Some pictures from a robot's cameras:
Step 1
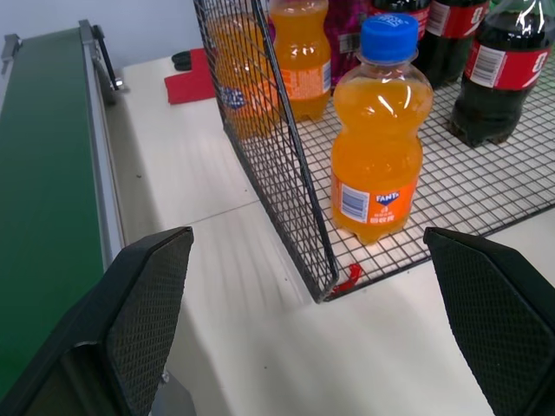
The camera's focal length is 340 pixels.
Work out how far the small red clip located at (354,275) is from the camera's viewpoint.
Roughly 26.1 cm.
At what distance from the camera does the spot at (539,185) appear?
Depth: 30.7 cm.
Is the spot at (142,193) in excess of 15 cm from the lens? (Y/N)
Y.
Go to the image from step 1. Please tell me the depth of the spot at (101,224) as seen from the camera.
I'd estimate 22.2 cm.
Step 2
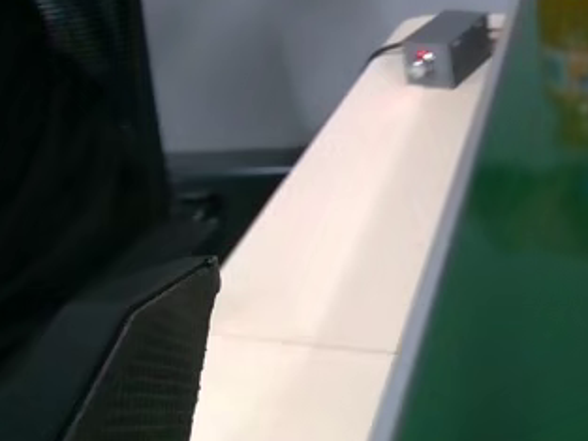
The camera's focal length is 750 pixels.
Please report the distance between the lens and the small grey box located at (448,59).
It's roughly 51.9 cm from the lens.
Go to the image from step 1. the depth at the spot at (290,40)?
33.1 cm.
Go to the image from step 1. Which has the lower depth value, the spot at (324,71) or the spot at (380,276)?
Pretty sure it's the spot at (380,276).
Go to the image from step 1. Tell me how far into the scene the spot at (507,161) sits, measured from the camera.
About 33.3 cm.
